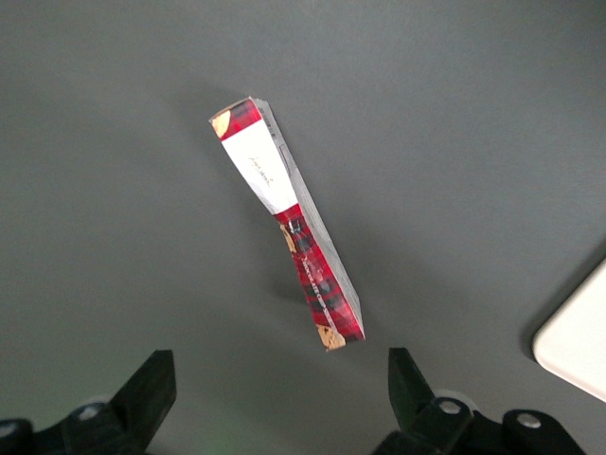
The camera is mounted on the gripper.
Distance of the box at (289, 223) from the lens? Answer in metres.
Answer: 0.307 metres.
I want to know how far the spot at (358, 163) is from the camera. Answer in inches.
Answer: About 14.8 inches from the camera.
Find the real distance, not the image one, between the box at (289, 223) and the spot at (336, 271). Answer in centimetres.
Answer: It comes to 7.2 centimetres.
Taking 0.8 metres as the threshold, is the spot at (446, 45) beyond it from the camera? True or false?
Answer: False
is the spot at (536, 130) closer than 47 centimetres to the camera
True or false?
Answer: True
